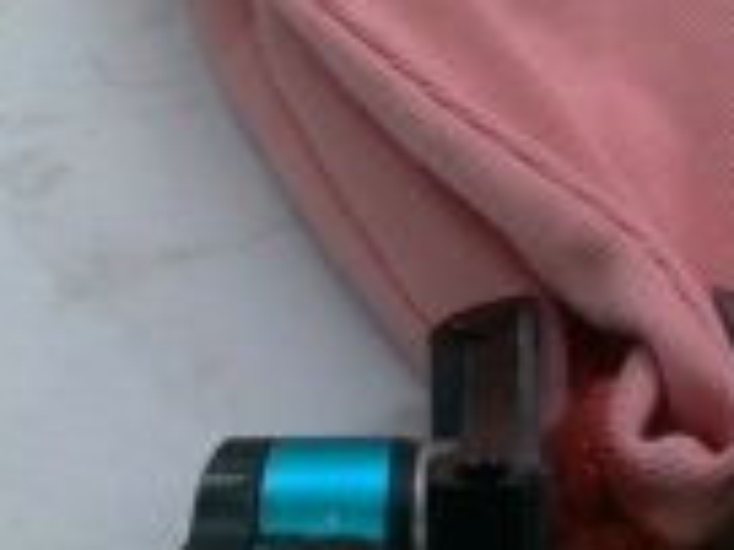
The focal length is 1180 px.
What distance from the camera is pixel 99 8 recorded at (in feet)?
0.52

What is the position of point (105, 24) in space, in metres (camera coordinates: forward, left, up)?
(0.156, 0.032, 0.031)

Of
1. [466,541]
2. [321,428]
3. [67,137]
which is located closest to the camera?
[466,541]

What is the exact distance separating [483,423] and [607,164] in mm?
35

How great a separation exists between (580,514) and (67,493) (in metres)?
0.05

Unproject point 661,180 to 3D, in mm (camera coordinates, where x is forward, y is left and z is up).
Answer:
(111, -28, 9)

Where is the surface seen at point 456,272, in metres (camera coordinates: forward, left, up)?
(0.106, -0.008, 0.000)

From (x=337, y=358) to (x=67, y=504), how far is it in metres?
0.03

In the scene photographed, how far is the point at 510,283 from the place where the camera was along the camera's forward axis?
10.2 cm

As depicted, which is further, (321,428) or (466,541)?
(321,428)

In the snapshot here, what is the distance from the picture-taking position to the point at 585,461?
0.287 feet

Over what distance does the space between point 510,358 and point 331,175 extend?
41mm

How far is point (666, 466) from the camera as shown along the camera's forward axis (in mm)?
83

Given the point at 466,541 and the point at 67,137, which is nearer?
the point at 466,541

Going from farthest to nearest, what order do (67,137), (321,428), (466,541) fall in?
(67,137) > (321,428) > (466,541)

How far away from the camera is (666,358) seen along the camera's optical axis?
89 mm

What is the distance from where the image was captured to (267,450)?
0.273ft

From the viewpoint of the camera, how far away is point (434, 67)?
0.11m

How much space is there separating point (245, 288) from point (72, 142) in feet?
0.10

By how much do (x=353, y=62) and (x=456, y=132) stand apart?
0.043 feet

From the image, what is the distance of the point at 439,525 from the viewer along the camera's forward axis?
73 millimetres

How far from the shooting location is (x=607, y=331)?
0.10 metres
